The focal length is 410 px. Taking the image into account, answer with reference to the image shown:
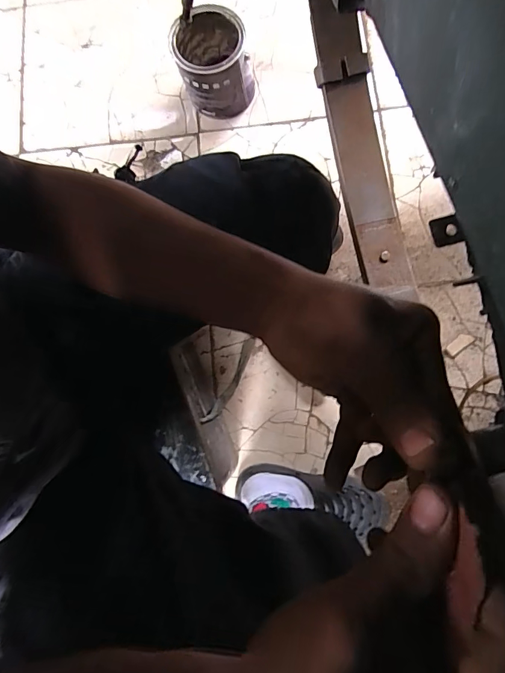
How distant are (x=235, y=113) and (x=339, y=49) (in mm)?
415

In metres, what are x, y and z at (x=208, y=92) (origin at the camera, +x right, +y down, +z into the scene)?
(-0.087, -0.493, 0.771)

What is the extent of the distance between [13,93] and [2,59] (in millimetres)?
91

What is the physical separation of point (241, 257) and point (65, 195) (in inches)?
5.80

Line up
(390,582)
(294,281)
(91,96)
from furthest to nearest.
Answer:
(91,96), (294,281), (390,582)

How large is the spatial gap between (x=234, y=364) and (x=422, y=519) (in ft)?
2.13

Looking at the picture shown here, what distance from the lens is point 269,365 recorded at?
0.80 metres

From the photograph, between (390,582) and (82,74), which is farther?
(82,74)

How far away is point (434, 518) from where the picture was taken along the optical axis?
0.532ft

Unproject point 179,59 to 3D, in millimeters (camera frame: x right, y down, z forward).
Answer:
(-136, -520, 713)

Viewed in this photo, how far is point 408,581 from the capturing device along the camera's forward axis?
0.523 feet

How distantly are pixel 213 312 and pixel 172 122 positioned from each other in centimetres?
76.5

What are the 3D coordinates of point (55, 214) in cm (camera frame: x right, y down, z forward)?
(-14.2, -9.1, 29.8)

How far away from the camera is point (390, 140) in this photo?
0.83 metres

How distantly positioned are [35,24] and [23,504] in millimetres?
1055

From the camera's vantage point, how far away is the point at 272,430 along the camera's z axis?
79.5 centimetres

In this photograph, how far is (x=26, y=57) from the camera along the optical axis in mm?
896

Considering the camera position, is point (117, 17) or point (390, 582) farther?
point (117, 17)

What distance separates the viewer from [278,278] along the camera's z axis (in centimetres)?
24.0

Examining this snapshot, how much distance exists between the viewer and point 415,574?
161 millimetres

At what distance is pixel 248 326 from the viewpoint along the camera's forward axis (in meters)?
0.27

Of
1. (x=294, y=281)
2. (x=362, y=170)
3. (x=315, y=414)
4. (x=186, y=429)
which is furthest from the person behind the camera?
(x=315, y=414)

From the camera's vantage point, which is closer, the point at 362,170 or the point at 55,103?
the point at 362,170
